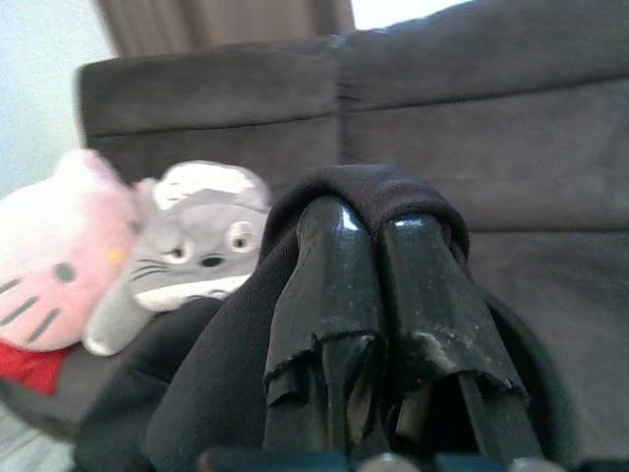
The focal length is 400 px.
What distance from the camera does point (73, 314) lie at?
2.533 feet

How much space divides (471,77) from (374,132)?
244 millimetres

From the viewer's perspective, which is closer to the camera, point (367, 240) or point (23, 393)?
point (367, 240)

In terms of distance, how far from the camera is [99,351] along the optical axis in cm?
77.4

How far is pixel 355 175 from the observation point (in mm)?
87

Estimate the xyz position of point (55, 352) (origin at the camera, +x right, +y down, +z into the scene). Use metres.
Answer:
(-0.534, 0.247, 0.814)

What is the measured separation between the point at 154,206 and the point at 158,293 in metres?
0.232

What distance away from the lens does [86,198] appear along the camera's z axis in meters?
0.880

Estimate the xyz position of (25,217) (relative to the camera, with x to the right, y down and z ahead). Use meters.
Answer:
(-0.572, -0.029, 0.781)

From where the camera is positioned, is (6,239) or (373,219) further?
(6,239)

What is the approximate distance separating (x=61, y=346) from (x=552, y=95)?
114.0cm

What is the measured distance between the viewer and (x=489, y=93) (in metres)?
0.891

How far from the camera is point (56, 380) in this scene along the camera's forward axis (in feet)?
2.698

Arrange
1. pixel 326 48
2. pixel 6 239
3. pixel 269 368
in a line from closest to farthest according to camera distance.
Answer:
pixel 269 368 < pixel 6 239 < pixel 326 48

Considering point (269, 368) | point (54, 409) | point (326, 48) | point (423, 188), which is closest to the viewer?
point (269, 368)

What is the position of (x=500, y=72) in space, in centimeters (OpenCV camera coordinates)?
(40.9, -35.2, 87.2)

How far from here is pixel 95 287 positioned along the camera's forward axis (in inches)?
31.54

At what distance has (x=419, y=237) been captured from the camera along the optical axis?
0.221 ft

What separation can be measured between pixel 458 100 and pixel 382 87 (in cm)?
17.9

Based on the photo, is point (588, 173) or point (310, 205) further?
point (588, 173)

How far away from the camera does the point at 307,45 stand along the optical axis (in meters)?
1.042

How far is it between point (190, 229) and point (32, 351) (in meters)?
0.402

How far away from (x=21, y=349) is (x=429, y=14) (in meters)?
1.130
